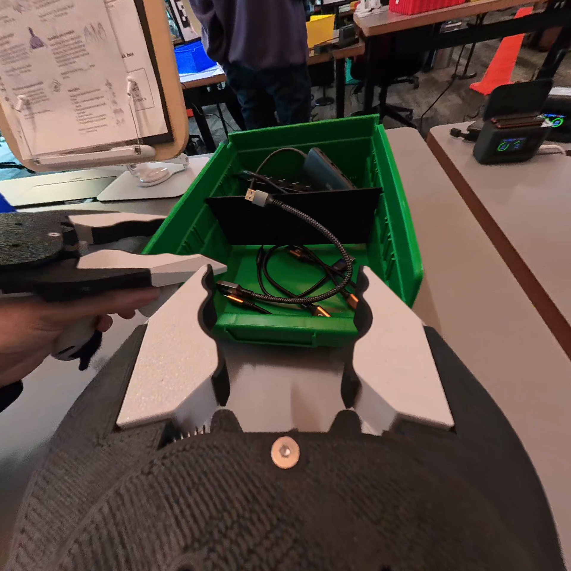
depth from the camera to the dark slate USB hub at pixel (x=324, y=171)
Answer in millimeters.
The camera is 296 mm from the dark slate USB hub at pixel (x=324, y=171).
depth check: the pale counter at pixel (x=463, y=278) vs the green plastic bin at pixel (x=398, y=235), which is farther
The pale counter lies farther out.
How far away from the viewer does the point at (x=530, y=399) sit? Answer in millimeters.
Somewhere near 183 mm.
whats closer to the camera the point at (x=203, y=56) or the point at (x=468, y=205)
the point at (x=468, y=205)
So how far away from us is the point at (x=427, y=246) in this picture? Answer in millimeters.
It's about 294 mm away.
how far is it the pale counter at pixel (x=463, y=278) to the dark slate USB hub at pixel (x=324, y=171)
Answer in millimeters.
About 199 mm.
